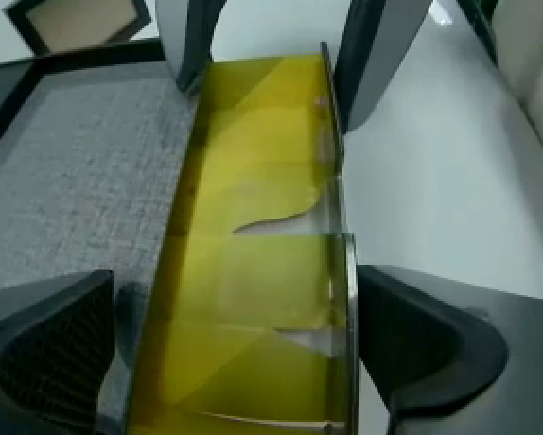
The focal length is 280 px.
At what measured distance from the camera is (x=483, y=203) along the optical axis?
0.179 meters

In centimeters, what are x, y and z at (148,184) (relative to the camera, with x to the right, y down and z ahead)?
(-5.8, -1.4, 12.8)

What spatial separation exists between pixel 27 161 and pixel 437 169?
0.271 metres

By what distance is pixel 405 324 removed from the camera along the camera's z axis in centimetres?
7.8

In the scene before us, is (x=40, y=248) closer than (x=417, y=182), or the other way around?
(x=40, y=248)

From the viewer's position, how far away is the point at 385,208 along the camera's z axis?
7.13 inches

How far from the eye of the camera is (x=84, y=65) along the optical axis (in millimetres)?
162

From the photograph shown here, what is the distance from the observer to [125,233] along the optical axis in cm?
11.9

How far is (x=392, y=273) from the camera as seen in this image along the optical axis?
0.093m

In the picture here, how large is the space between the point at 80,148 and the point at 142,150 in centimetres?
4.2

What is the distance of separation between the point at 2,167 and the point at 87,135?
66 millimetres

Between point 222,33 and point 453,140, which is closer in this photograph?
point 453,140

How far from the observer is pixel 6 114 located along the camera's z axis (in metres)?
0.144

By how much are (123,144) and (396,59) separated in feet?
0.478

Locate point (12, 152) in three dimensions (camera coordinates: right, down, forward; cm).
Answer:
(-16.7, -3.2, 13.8)

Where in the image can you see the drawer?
(254,258)

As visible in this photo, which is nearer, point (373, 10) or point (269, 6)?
point (373, 10)

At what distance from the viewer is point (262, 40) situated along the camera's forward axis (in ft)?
0.839
